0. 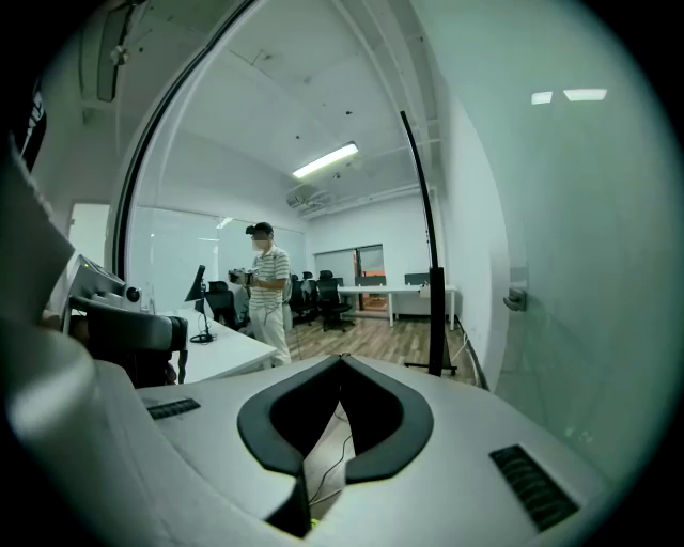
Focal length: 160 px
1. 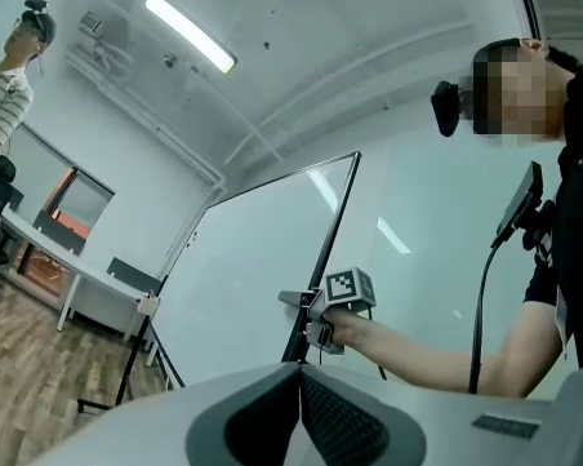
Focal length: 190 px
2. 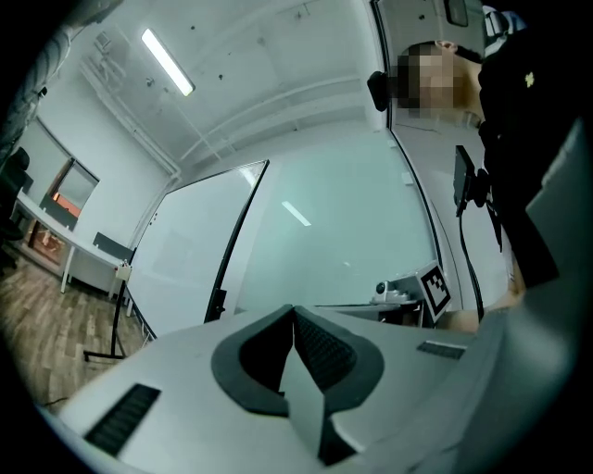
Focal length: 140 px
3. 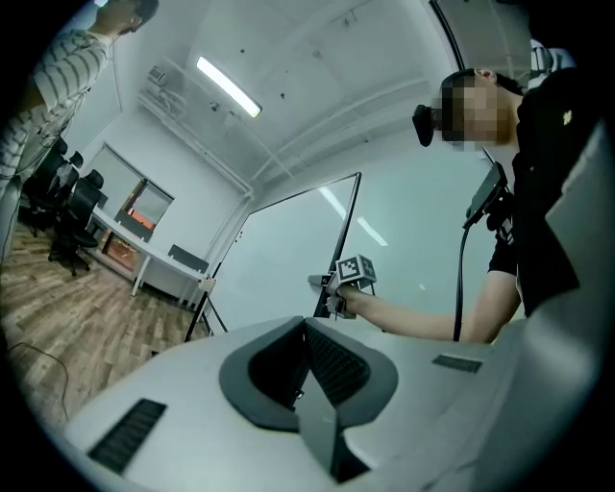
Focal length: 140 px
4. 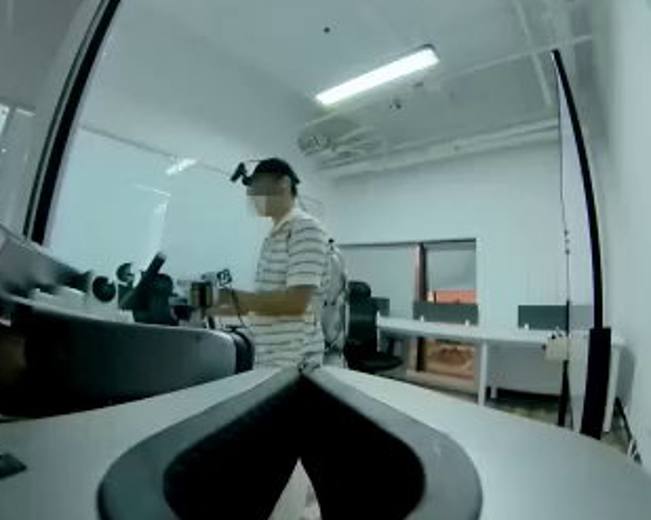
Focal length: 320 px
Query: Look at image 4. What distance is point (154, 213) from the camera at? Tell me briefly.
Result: It's 9.5 feet away.
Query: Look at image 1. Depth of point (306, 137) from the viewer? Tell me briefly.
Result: 8.5 feet.
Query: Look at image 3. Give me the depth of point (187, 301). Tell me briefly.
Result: About 7.1 feet from the camera.
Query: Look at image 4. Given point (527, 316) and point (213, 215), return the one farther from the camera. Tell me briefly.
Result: That would be point (213, 215).
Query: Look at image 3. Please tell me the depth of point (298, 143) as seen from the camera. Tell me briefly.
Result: Roughly 7.4 feet from the viewpoint.
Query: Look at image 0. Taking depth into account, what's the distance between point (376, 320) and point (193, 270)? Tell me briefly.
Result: It's about 12.1 feet.
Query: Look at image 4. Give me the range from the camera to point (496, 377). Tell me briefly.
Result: Close to 10.3 feet.
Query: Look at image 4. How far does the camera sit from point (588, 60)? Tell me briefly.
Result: Approximately 7.4 feet.
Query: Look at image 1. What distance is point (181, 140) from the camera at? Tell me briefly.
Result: 8.4 feet or so.
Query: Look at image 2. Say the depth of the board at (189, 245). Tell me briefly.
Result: Roughly 1.6 feet from the viewpoint.
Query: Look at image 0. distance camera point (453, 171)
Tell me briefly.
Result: It's 6.1 feet away.
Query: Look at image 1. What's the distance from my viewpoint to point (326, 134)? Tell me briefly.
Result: It's 8.0 feet away.
